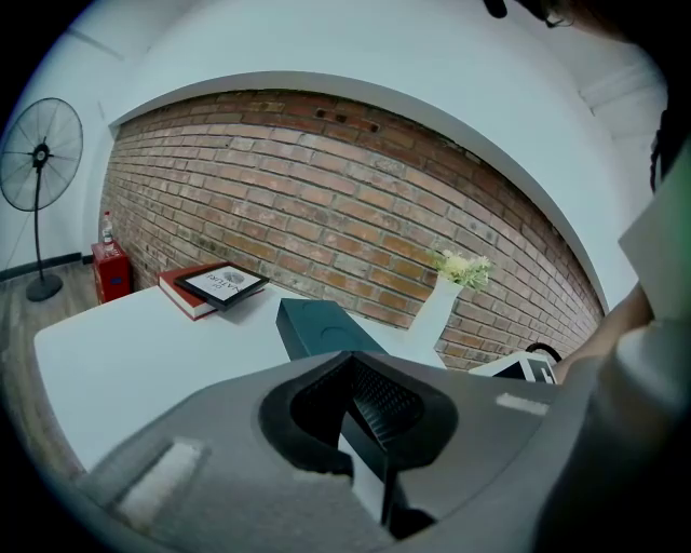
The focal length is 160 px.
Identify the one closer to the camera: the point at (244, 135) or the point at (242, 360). point at (242, 360)
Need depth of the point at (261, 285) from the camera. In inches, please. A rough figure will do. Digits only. 17
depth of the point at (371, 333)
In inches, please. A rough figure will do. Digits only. 19
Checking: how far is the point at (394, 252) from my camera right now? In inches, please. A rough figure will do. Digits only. 20
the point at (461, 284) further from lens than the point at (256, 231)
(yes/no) No.
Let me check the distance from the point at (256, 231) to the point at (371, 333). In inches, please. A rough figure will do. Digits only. 20
